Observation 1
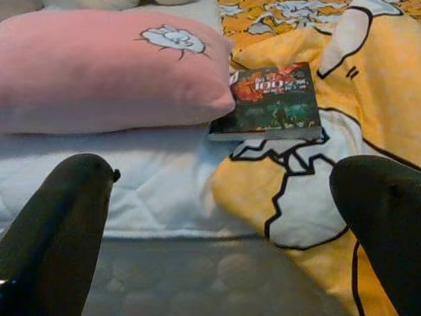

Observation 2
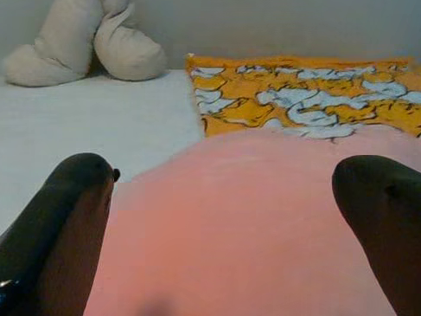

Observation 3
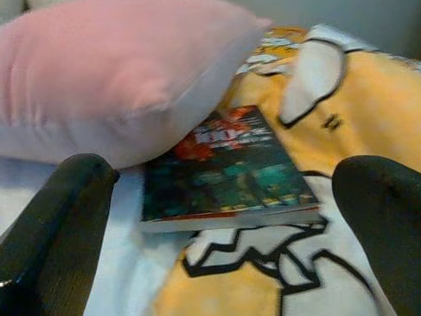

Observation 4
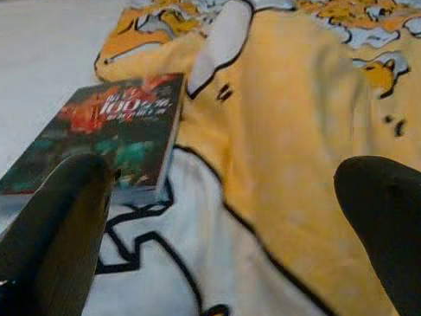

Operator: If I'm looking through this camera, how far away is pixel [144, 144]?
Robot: ~304 millimetres
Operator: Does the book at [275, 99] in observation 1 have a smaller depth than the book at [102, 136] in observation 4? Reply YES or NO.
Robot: NO
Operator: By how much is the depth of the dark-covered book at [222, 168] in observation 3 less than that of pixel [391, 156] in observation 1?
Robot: 61 millimetres
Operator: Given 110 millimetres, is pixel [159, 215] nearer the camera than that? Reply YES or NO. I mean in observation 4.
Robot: NO
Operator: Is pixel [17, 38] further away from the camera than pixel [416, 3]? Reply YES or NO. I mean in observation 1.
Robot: NO
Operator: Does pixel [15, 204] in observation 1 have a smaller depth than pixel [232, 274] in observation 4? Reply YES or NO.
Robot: NO
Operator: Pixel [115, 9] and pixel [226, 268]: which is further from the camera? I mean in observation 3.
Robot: Pixel [115, 9]
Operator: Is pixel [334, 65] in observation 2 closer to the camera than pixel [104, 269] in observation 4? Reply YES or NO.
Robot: NO
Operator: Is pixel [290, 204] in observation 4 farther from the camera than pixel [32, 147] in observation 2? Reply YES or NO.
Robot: NO
